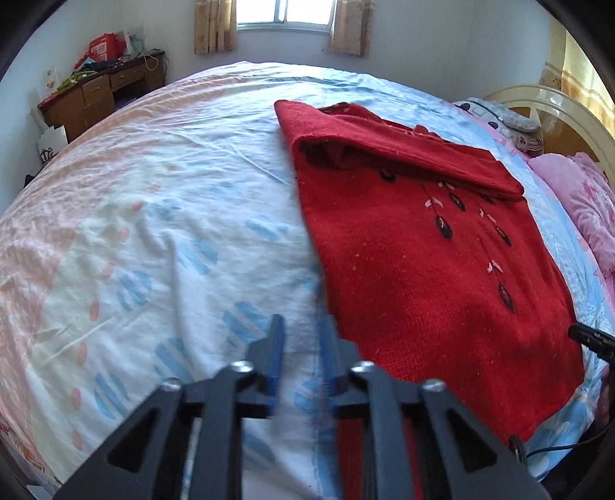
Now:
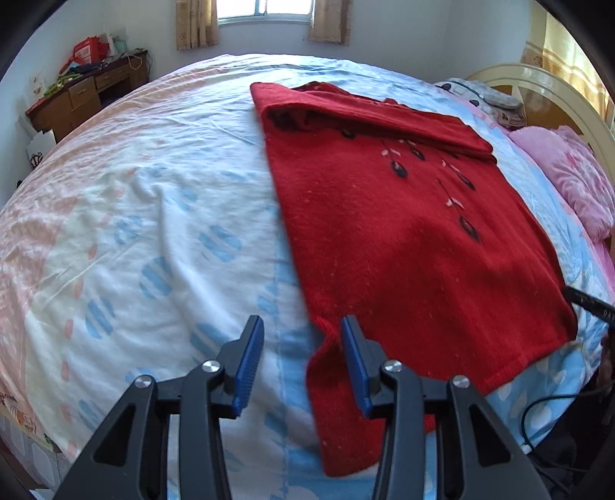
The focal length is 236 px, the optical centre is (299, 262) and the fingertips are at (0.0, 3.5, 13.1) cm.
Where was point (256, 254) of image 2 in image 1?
[293, 343]
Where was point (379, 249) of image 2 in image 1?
[427, 341]
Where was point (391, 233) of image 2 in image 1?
[440, 320]
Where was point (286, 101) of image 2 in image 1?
[321, 131]
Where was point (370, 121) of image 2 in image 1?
[412, 161]
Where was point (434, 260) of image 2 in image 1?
[475, 344]
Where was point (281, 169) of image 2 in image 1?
[319, 223]
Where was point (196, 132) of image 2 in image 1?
[213, 157]
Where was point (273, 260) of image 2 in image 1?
[312, 352]
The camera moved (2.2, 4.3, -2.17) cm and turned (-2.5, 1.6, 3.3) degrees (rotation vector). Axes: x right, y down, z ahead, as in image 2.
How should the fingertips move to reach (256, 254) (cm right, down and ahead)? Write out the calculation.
In image 1: (293, 343)
Lens distortion: small
Without the rotation = (293, 343) rotated by (2.5, -1.6, -3.3) degrees = (291, 332)
Shift in y = 332 − 254 = 78 px
Pixels from centre = 332 − 262 = 70 px
Depth = (focal length × move down − pixels from centre × move ahead) / shift = (236 × 4.3 − 70 × (-2.17)) / 78 = (1014.8 − (-151.9)) / 78 = 1166.7 / 78 = 15.0 cm
Right of the camera = (x − centre x) × depth / focal length = (256 − 299) × 15.0 / 236 = -2.7 cm
Down from the camera = (y − centre y) × depth / focal length = (254 − 262) × 15.0 / 236 = -0.5 cm
From the fingertips = (right, down, depth) − fingertips = (-2.7, -0.5, 15.0) − (0.0, 3.5, 13.1) = (-2.7, -4.0, 1.9) cm
Between the fingers? no
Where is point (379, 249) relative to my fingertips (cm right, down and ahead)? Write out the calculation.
In image 1: (427, 341)
Lens distortion: too large to triangulate
Depth ≈ 14.0 cm
Right of the camera ≈ 4.9 cm
Down from the camera ≈ -0.8 cm
From the fingertips = (right, down, depth) − fingertips = (4.9, -0.8, 14.0) − (0.0, 3.5, 13.1) = (4.9, -4.3, 0.9) cm
Between the fingers? no
